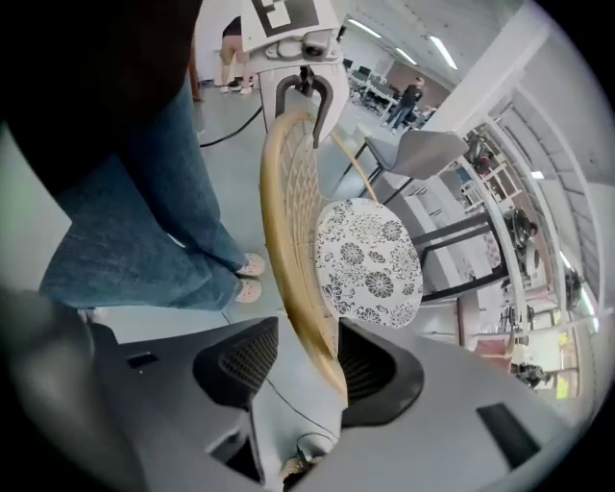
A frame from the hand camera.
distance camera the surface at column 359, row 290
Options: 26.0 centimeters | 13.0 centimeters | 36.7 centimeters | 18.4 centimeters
36.7 centimeters
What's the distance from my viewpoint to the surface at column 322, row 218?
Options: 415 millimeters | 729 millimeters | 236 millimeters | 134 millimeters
415 millimeters
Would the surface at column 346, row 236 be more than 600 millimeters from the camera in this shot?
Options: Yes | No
No
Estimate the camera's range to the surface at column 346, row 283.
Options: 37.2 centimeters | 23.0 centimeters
37.2 centimeters
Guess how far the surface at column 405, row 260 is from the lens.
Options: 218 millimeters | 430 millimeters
430 millimeters
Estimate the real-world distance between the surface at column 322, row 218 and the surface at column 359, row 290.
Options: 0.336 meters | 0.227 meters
0.227 meters
